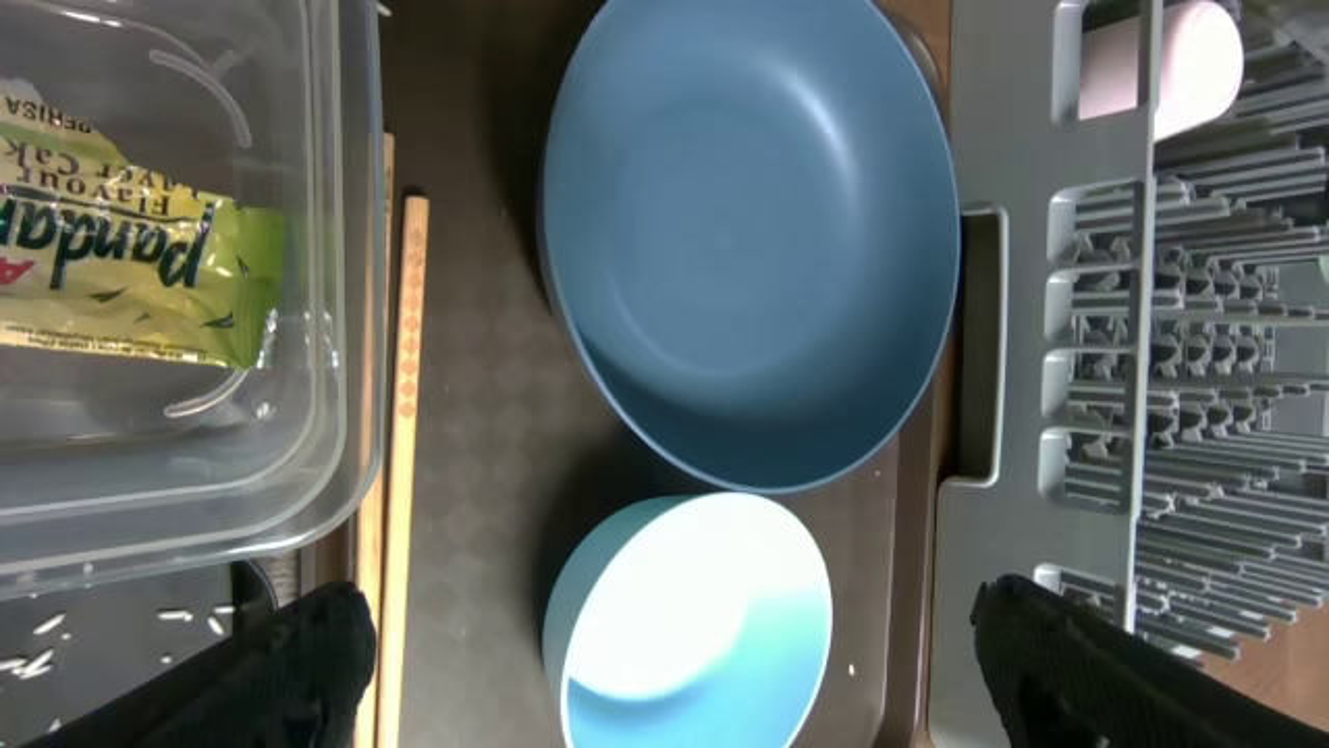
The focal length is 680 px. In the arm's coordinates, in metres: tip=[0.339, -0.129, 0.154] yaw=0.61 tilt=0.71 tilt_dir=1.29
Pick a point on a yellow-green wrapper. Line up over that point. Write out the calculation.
Yellow-green wrapper: at (140, 260)
Where the gripper would land: (407, 462)
Offset right in the picture: about -0.068 m
Offset up in the picture: about 0.058 m
Picture right, in the arm's axes = (cos(yaw), sin(yaw)) = (cos(0.61), sin(0.61)) = (0.820, 0.573)
Picture up, in the arm's axes = (-sin(yaw), cos(yaw)) = (-0.573, 0.820)
Move = offset right * picture right + offset up * picture up = -0.068 * (0.820, 0.573) + 0.058 * (-0.573, 0.820) = (-0.089, 0.009) m
Target = tip + move = (0.339, -0.129) + (-0.089, 0.009) = (0.250, -0.120) m
Length of the move = sqrt((-0.089)^2 + 0.009^2) = 0.089 m
Lined up before the move (within 0.02 m)? 0.089 >= 0.02, so no
